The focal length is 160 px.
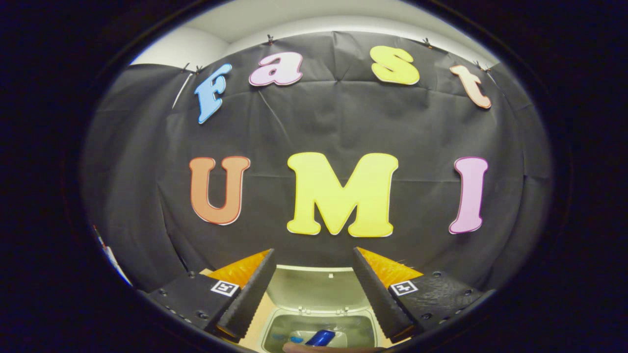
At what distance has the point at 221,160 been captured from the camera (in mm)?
517

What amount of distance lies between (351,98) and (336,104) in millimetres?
58

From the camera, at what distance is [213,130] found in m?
0.514

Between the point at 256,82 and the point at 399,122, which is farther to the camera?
the point at 256,82

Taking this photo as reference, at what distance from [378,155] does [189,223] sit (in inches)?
33.80

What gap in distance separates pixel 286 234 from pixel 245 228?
0.161 m

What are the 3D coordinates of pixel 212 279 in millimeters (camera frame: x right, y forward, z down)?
(-69, 65, 73)

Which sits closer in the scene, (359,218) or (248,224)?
(359,218)

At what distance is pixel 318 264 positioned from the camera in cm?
48.7

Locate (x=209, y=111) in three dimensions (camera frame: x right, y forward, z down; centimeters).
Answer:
(-47.7, 50.7, -35.9)

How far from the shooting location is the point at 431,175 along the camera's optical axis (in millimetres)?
398

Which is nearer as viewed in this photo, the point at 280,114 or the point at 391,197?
the point at 391,197

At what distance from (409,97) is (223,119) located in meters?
0.709

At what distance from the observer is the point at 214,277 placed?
7.1 centimetres

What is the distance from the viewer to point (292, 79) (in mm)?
463

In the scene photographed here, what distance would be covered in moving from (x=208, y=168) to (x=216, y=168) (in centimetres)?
4.6

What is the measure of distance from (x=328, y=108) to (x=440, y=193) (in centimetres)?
48.5

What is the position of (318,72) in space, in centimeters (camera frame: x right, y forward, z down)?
(0.9, 44.5, -46.3)

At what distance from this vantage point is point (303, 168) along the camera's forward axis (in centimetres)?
48.8

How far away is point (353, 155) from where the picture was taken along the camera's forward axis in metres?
0.460

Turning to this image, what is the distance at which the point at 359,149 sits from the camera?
1.494ft
